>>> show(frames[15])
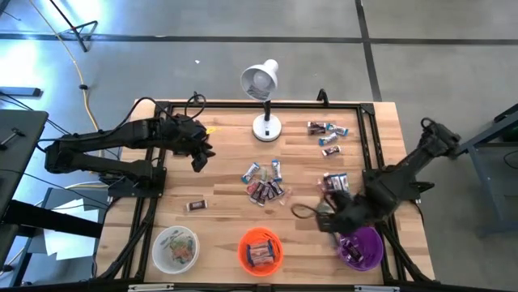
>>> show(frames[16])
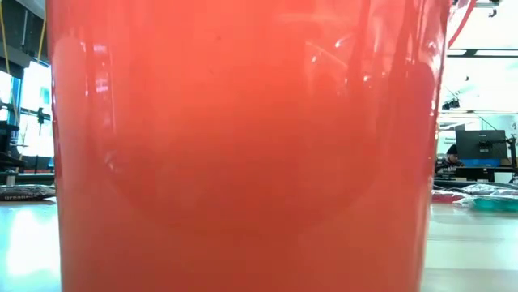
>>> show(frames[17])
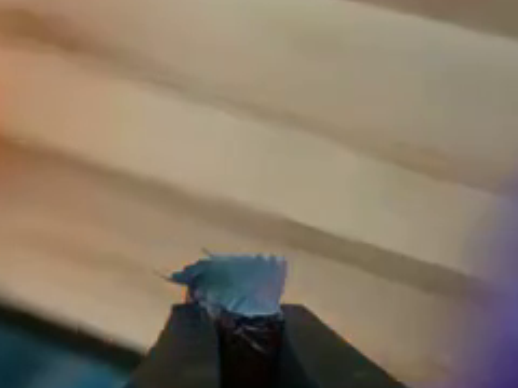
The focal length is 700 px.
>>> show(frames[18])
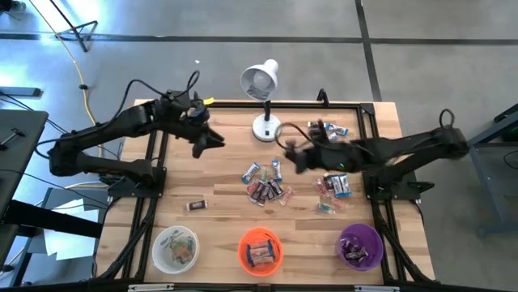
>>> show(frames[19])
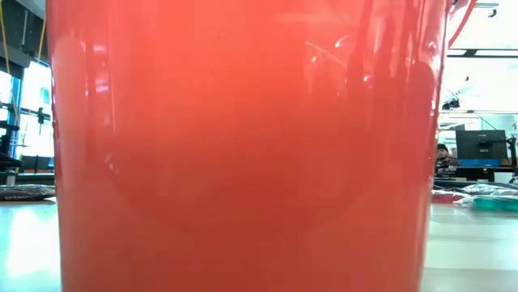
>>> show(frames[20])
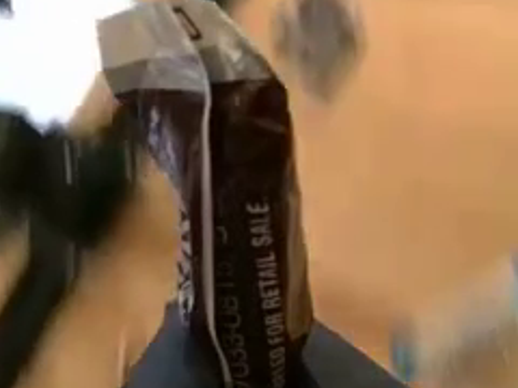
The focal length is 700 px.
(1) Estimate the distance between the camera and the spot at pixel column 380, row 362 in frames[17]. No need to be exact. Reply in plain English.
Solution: It's 30 centimetres away.
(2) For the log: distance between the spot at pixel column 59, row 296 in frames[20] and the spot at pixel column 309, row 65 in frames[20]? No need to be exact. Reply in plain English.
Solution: 32 centimetres or so.
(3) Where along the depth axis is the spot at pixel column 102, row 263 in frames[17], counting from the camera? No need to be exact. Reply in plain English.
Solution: About 32 centimetres from the camera.
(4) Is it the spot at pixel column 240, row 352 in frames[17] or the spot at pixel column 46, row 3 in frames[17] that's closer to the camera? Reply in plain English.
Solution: I'd say the spot at pixel column 240, row 352 in frames[17].
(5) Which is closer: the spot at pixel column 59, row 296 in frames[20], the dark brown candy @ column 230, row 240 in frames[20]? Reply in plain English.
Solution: That would be the dark brown candy @ column 230, row 240 in frames[20].
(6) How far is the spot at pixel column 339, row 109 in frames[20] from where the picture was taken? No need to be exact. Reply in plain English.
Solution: Maybe 54 centimetres.
